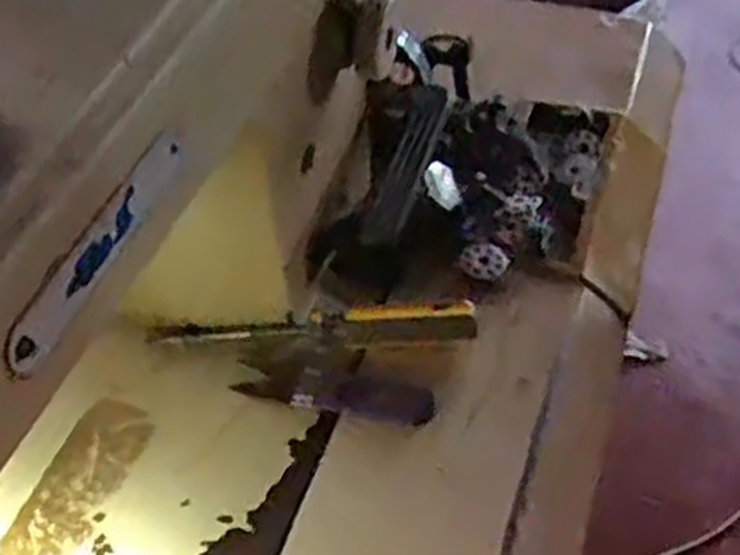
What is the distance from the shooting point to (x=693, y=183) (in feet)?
4.86

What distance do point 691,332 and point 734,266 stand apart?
124 mm

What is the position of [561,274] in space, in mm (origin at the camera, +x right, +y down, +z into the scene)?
(105, -1, 545)

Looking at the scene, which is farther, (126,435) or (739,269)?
(739,269)

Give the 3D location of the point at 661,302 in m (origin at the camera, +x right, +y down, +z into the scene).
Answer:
(0.443, 0.038, 1.514)

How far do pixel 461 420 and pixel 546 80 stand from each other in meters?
0.36

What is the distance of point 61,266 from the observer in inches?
11.38

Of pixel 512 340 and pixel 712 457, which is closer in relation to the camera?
pixel 512 340

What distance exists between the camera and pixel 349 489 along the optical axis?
461 mm

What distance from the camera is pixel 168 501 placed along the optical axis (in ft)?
1.48

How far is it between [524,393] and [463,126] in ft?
0.63

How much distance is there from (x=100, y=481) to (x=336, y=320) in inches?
5.54

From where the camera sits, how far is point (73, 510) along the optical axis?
0.45 meters

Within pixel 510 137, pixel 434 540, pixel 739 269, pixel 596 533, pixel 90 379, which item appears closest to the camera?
pixel 434 540

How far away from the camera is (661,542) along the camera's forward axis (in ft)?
4.61

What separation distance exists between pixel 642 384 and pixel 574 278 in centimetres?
94.5

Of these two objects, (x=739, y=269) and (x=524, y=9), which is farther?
(x=739, y=269)

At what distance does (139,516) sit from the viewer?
1.459 feet

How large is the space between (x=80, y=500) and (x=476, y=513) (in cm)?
18.5

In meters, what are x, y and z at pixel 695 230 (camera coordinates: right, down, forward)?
(0.490, -0.069, 1.510)

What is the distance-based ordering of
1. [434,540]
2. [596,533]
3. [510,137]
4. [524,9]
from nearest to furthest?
[434,540] → [510,137] → [524,9] → [596,533]

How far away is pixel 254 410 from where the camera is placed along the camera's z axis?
48.5 cm

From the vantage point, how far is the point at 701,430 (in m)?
1.40
